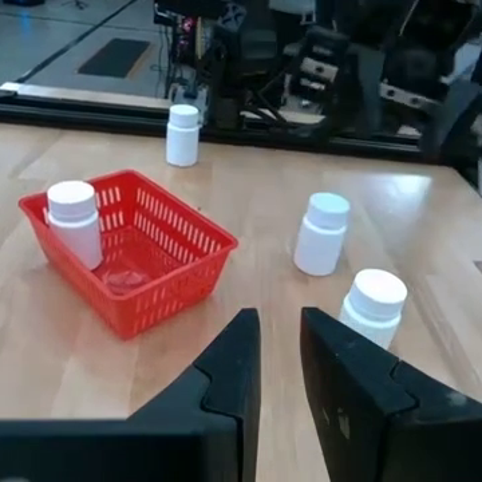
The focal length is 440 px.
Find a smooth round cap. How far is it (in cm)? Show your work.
Location: (70, 194)
Opposite edges: (48, 200), (95, 200)
Size in the image = 95 - 48 = 47 px
Actual size ≈ 3.5 cm
Distance from the camera = focal length × actual size / size in the image = 440 × 3.5 / 47 = 32.8 cm
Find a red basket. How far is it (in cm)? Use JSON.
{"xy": [166, 247], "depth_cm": 40.3}
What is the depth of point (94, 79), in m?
3.125
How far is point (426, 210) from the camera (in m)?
0.544
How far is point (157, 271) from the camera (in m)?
0.389
